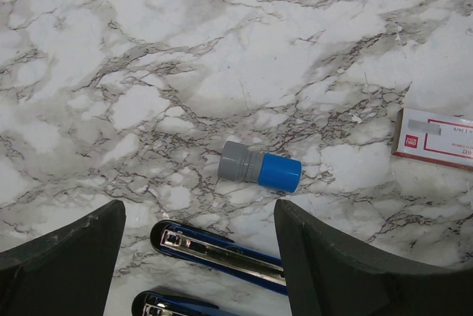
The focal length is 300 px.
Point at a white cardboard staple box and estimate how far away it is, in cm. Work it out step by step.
Pixel: (440, 139)
Edge pixels: (438, 163), (447, 116)
Size in the image = sqrt((447 - 438)**2 + (163 - 116)**2) = 48 px
True size ~ 4.0 cm
Distance from the camera = focal length * true size / size in the image = 300 * 4.0 / 48 = 25.0 cm
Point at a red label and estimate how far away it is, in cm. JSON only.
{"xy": [412, 139], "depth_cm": 24.2}
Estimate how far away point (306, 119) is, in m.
0.266
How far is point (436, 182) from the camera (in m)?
0.244
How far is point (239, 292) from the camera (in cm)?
24.9
